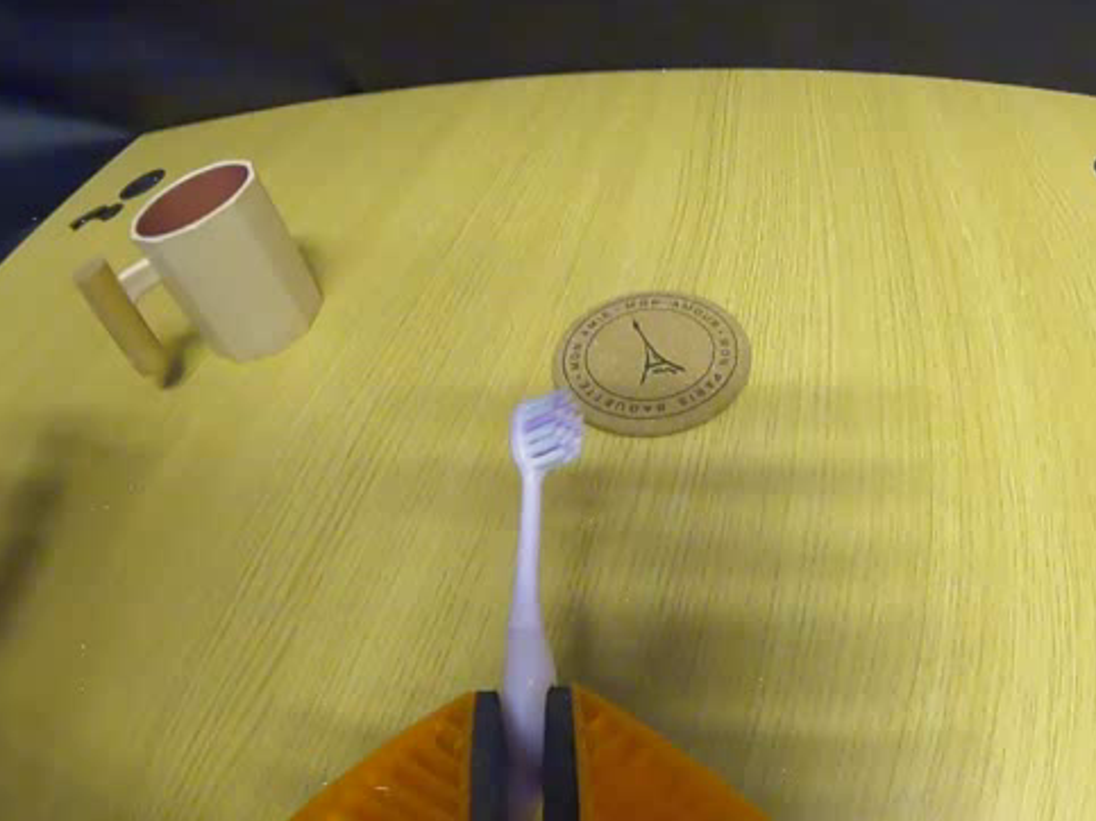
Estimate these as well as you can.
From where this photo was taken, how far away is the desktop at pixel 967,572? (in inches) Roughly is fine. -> I'd estimate 9 in.
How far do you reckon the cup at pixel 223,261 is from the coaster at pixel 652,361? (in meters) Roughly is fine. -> 0.23 m
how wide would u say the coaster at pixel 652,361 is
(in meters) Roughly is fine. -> roughly 0.09 m
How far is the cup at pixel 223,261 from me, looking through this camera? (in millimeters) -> Estimated at 361 mm.
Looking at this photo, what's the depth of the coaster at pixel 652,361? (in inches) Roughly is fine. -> It's 13 in away.
